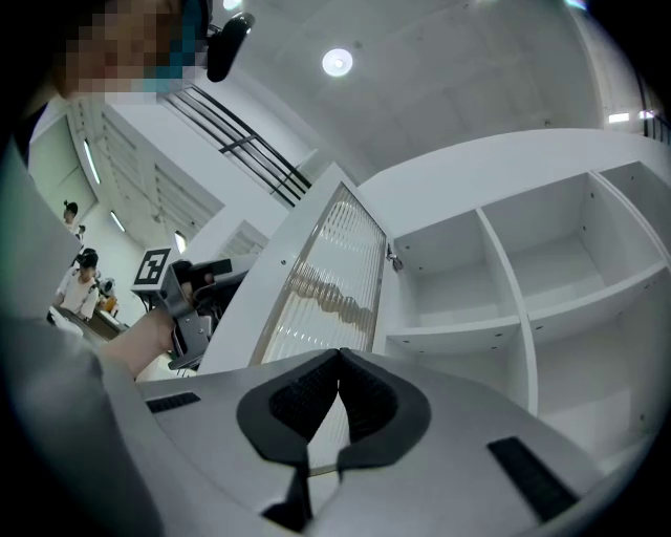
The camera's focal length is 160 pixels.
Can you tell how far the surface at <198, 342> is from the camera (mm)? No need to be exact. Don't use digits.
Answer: one hundred thirty-three millimetres
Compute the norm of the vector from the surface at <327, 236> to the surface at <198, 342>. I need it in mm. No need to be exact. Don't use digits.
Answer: two hundred fifty-two millimetres
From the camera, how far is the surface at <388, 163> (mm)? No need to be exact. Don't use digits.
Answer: three thousand two hundred forty-three millimetres
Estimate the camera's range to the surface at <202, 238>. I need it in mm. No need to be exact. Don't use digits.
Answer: one thousand eighteen millimetres
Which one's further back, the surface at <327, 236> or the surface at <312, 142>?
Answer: the surface at <312, 142>
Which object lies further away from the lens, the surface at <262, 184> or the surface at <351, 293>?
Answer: the surface at <262, 184>
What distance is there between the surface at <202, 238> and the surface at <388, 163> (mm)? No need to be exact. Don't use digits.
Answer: three thousand nine hundred millimetres
